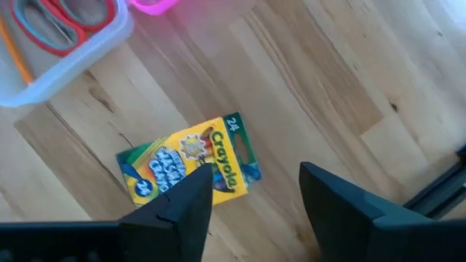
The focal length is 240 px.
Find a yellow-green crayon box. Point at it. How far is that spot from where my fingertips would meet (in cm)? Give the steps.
Where the fingertips would meet: pixel (259, 172), depth ≈ 10.9 cm
Yellow-green crayon box: pixel (157, 163), depth ≈ 20.0 cm
Forward = object depth - fingertip depth = 20.0 - 10.9 = 9.1 cm
Right of the fingertips ≈ -7.7 cm
Down from the fingertips ≈ 0.8 cm
Total distance = √(forward² + right² + down²) = √(9.1² + (-7.7)² + 0.8²) = 11.9 cm
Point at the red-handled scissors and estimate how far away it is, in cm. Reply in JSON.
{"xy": [73, 26], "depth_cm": 19.9}
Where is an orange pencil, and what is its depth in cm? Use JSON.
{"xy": [10, 46], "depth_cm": 21.6}
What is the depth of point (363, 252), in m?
0.062
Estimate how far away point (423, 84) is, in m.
0.249
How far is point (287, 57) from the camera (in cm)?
23.7
